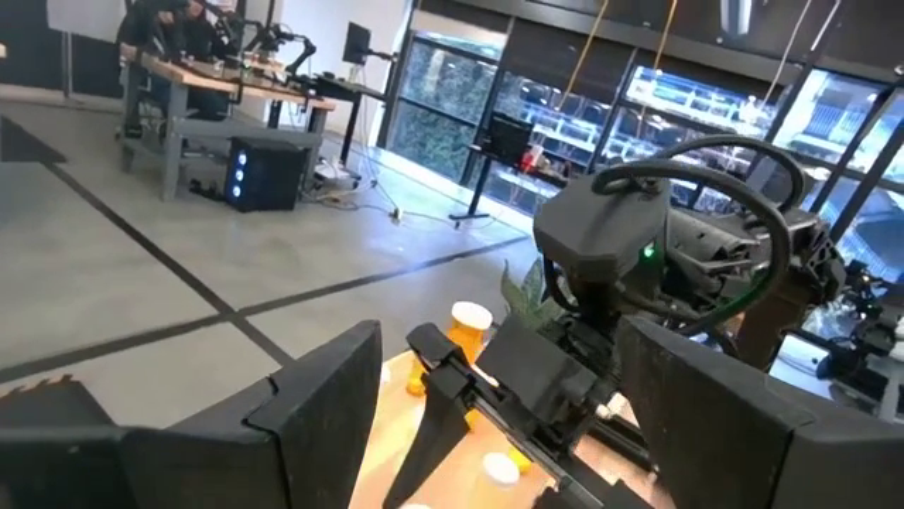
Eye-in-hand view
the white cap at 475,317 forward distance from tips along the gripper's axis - 35.4cm.
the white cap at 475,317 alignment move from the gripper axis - Right by 0.9cm; down by 17.6cm.
